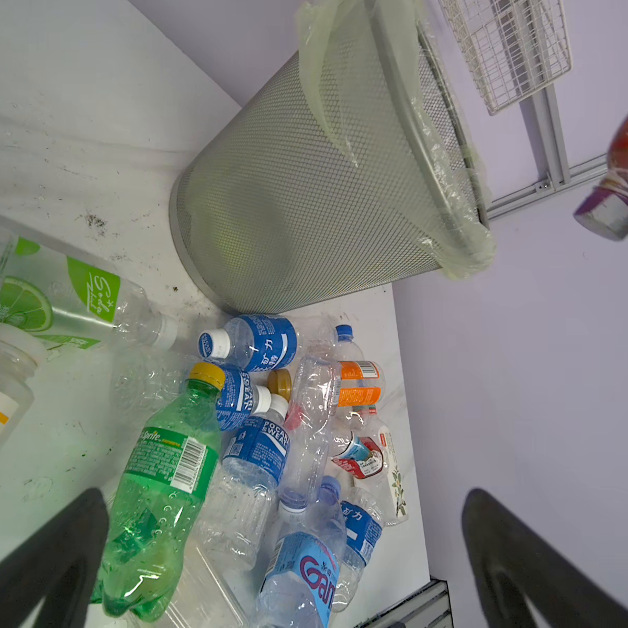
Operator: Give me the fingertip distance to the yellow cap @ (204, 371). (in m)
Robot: About 0.213 m straight-line.
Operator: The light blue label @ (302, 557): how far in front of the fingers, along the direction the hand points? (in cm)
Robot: Around 15.2 cm to go.
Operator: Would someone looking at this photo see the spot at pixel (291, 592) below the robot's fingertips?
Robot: Yes.
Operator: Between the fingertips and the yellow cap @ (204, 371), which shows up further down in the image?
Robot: The fingertips are further down in the image.
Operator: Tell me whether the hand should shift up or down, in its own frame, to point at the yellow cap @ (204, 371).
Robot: To aim directly at the yellow cap @ (204, 371), the end effector must shift, in its own frame, down.
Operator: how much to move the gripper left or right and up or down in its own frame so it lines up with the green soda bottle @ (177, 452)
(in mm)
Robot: The sideways and vertical offset from the gripper's axis to the green soda bottle @ (177, 452) is 75 mm to the left and 105 mm down.
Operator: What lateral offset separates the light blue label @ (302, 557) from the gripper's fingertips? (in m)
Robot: For the light blue label @ (302, 557): 0.017 m to the right.
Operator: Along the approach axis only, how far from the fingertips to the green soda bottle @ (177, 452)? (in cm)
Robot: Approx. 11.7 cm.
